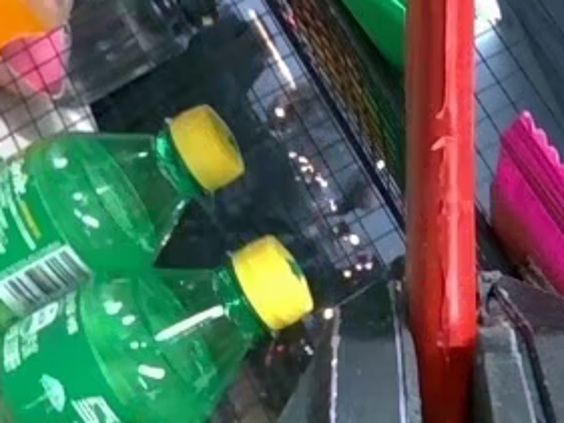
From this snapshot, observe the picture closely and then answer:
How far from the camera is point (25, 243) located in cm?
27.7

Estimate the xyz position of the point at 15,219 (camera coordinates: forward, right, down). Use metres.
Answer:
(0.278, -0.090, 0.003)

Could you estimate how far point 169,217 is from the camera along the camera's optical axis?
296 mm

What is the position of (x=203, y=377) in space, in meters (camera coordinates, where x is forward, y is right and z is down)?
(0.256, -0.025, 0.053)

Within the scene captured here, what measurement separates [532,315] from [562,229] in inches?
2.72

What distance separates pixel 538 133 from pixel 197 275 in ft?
0.502

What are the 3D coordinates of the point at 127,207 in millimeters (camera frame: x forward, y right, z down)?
(285, -54, -1)

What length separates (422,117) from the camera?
3.22 inches

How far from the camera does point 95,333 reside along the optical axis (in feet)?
0.818

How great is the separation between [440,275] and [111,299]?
0.637ft

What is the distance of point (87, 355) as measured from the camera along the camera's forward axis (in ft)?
0.802

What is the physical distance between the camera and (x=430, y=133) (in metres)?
0.081

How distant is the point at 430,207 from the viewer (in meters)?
0.082

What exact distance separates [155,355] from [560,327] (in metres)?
0.188

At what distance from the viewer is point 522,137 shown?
0.482ft

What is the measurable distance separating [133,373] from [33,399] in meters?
0.031

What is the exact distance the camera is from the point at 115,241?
0.283m
